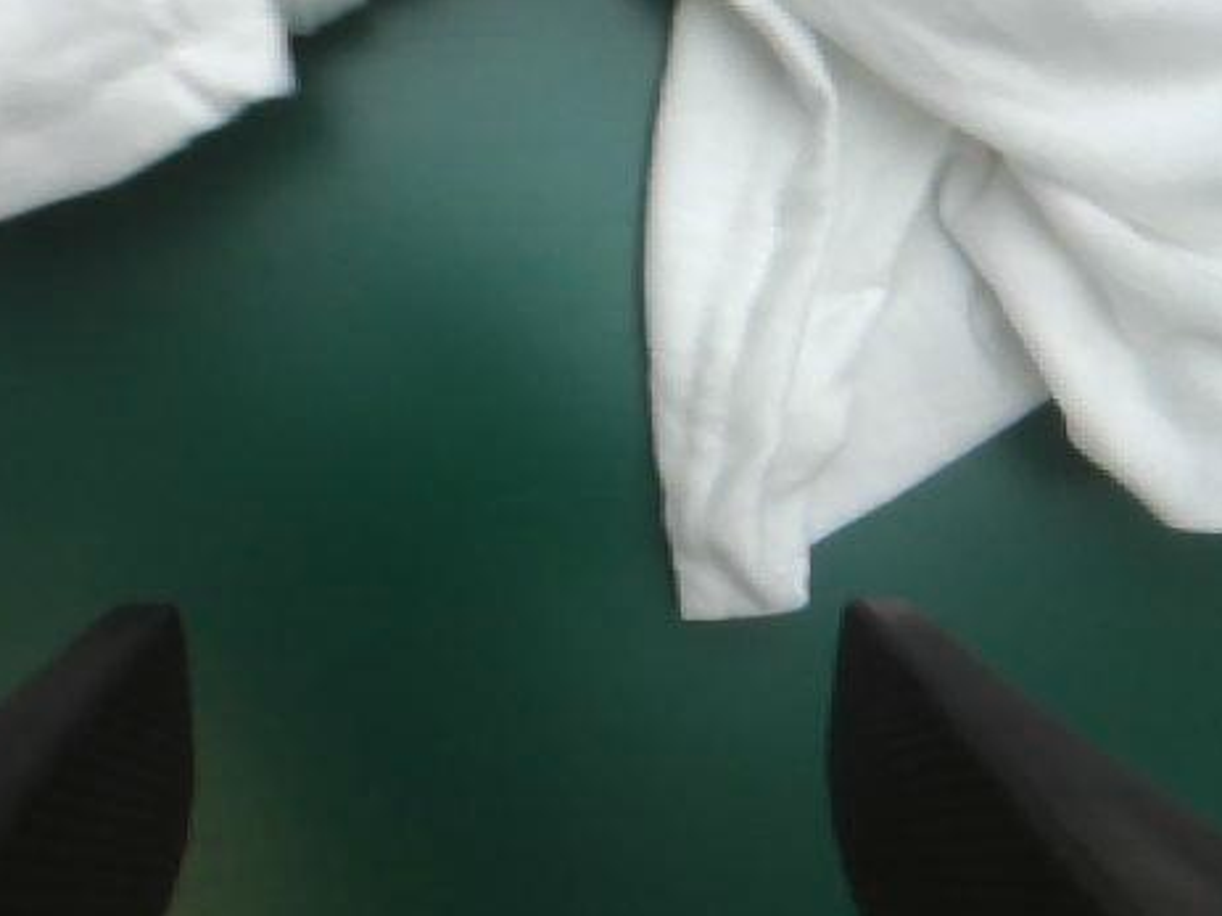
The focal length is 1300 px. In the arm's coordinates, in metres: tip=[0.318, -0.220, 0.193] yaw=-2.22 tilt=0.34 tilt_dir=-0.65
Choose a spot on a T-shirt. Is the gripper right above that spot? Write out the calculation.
T-shirt: pixel (940, 128)
Where the gripper would land: (515, 513)
Error right in the image ~ 0.077 m
Error up in the image ~ 0.066 m
Image right, in the arm's axes = (cos(yaw), sin(yaw)) = (cos(-2.22), sin(-2.22)) = (-0.605, -0.797)
Image up, in the arm's axes = (-sin(yaw), cos(yaw)) = (0.797, -0.605)
Move = error right * image right + error up * image up = 0.077 * (-0.605, -0.797) + 0.066 * (0.797, -0.605) = (0.006, -0.101) m
New position = tip + move = (0.318, -0.220) + (0.006, -0.101) = (0.324, -0.321) m
Distance to move = sqrt(0.006**2 + (-0.101)**2) = 0.101 m
Lined up (within 0.02 m)? 0.101 >= 0.02, so no
